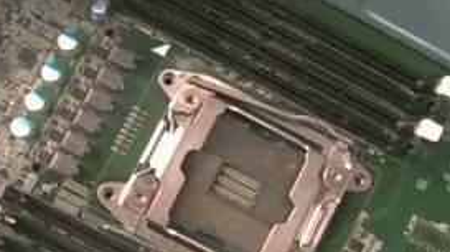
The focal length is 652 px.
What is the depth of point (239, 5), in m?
0.281
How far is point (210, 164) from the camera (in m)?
0.278
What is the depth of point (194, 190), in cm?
27.7
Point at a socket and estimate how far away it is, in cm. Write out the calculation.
Position in the image: (233, 182)
Opposite edges: (148, 142), (325, 225)
Size in pixels = sqrt((325 - 148)^2 + (225 - 142)^2) = 195 px
True size ≈ 8.3 cm
Depth = focal length * true size / size in pixels = 652 * 8.3 / 195 = 27.8 cm
